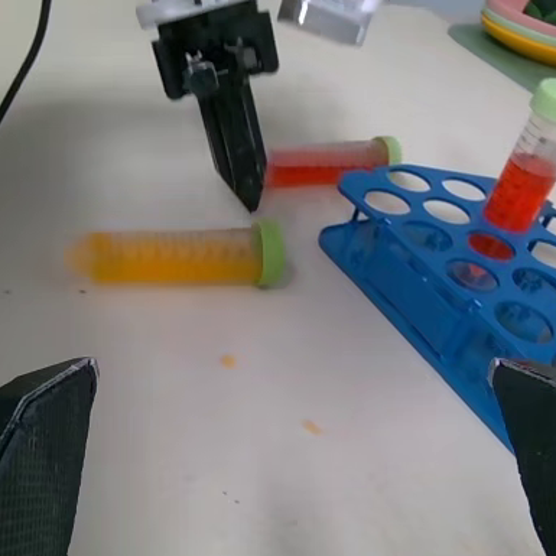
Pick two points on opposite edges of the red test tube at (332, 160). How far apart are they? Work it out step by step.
True span ≈ 2.7 cm
Edge pixels: (330, 143), (335, 184)
Span in the image = √((335 - 330)² + (184 - 143)²) = 41 px
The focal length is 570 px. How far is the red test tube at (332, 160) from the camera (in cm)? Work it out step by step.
Depth = focal length × true span / span in the image = 570 × 2.7 / 41 = 37.5 cm
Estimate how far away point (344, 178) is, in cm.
33.0
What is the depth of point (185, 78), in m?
0.295
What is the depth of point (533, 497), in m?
0.088
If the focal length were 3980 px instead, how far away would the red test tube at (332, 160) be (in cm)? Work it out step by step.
Depth = focal length × true span / span in the image = 3980 × 2.7 / 41 = 262.1 cm
